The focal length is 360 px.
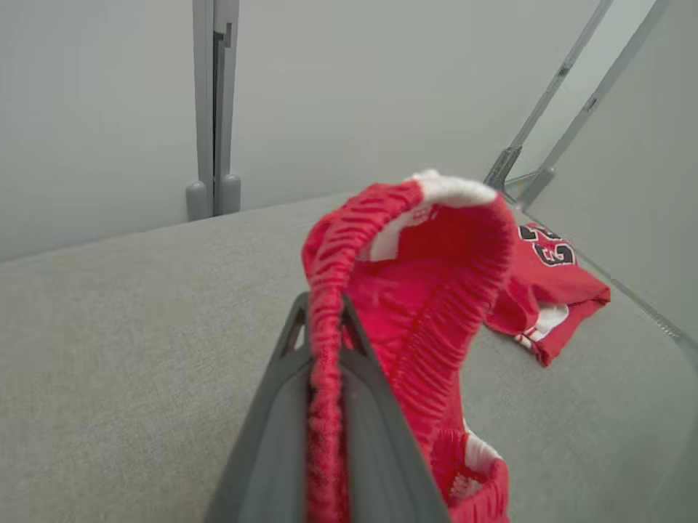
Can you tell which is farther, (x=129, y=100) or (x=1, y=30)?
(x=129, y=100)

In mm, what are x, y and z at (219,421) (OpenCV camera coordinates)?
(-94, 118, 250)

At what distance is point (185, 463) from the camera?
22.6cm

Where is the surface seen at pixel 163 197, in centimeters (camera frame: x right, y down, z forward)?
(-33.9, -11.8, 63.7)

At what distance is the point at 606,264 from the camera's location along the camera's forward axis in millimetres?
1045

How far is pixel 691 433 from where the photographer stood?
15.76 inches

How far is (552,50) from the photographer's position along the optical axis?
3.255ft

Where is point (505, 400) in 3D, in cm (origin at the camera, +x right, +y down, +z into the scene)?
(14.8, 13.2, 33.6)

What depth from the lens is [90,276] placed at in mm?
319

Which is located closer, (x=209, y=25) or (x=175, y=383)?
(x=175, y=383)

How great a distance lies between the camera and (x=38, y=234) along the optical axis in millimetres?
542

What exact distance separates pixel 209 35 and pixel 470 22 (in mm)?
555

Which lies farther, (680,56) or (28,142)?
(680,56)

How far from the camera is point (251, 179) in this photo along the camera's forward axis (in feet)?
2.453

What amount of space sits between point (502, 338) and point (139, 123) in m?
0.585

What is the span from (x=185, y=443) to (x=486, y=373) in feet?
0.901

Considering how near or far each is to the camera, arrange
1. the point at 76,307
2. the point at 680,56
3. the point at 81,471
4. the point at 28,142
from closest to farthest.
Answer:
1. the point at 81,471
2. the point at 76,307
3. the point at 28,142
4. the point at 680,56

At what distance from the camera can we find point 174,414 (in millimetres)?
245

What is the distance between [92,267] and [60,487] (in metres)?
0.200

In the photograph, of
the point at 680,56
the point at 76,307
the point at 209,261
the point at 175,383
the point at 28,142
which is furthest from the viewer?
the point at 680,56

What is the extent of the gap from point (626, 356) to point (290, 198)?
685 mm

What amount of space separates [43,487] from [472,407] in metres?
0.323

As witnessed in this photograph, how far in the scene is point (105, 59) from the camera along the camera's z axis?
0.452 metres
